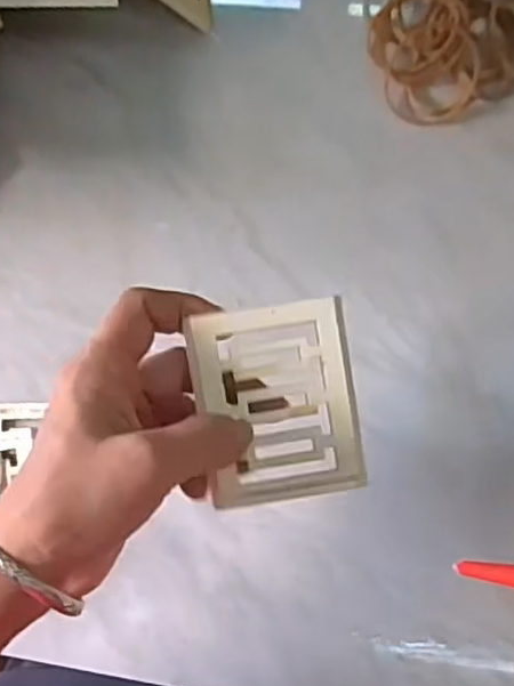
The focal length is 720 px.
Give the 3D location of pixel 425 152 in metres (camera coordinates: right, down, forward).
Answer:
(0.093, -0.103, 0.435)

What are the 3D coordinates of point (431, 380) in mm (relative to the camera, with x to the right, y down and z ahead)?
(95, 23, 401)

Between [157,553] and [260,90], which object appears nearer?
[157,553]

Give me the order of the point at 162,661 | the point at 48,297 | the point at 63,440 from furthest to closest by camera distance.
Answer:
the point at 48,297 → the point at 162,661 → the point at 63,440

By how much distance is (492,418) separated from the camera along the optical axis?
1.299 ft

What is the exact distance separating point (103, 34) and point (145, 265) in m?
0.135

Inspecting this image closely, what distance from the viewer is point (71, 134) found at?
43.4cm

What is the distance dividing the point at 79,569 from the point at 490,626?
0.229 m

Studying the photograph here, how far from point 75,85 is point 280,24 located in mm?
122

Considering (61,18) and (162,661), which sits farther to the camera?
(61,18)

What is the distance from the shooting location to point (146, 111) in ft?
1.447

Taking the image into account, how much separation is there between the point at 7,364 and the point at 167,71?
0.192 meters

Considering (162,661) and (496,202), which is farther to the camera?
(496,202)

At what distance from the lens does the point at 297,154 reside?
435 mm

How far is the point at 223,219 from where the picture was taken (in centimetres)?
42.5

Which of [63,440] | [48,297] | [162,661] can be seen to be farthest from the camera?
[48,297]

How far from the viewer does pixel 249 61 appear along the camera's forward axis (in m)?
0.448

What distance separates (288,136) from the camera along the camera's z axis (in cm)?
43.7

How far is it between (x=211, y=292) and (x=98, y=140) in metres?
0.112

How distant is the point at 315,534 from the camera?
37.5 centimetres

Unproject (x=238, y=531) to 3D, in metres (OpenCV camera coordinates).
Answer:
(-0.010, 0.102, 0.376)

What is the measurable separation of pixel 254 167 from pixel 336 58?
76mm

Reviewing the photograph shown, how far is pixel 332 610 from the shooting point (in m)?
0.366
